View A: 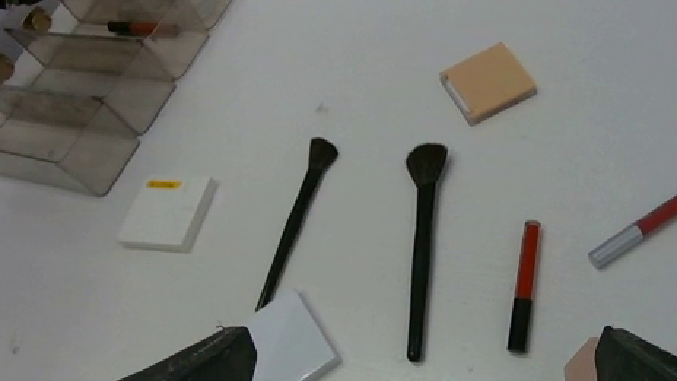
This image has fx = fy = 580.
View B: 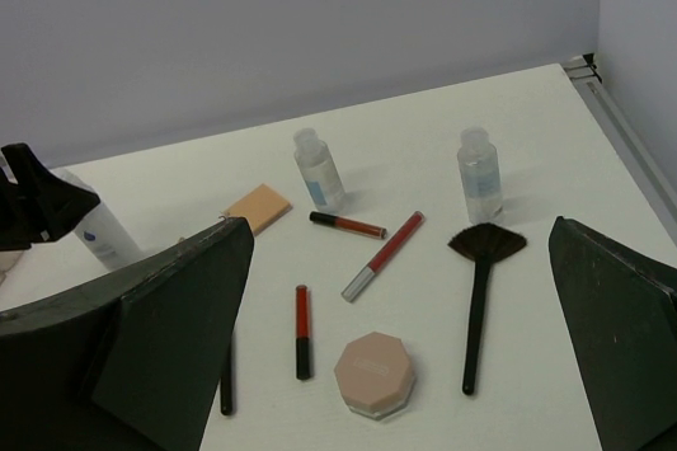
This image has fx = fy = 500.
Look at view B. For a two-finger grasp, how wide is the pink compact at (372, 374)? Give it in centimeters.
6.5 centimetres
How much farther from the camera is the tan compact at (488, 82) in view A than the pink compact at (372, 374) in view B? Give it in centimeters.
9.7 centimetres
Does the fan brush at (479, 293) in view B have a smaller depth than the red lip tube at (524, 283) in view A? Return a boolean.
false
